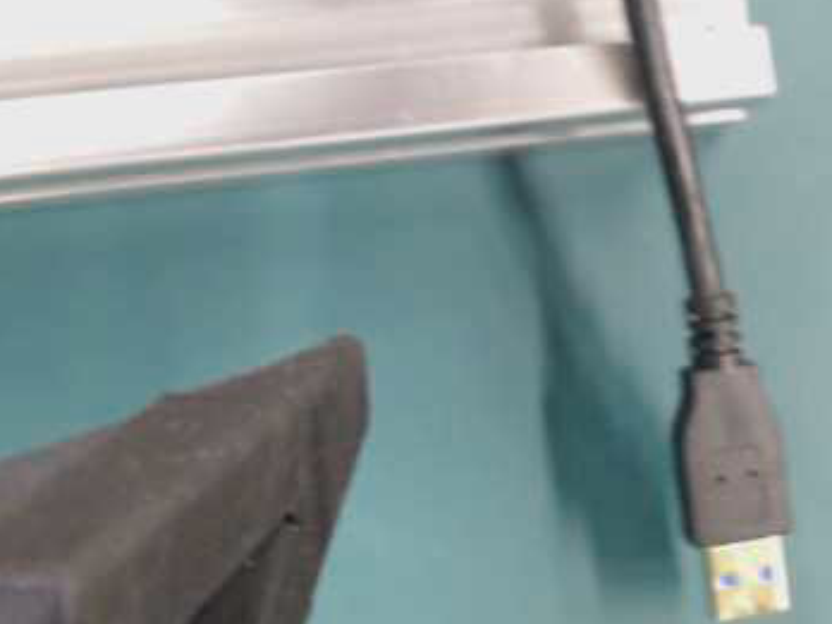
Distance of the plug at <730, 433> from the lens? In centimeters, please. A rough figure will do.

approximately 24 centimeters

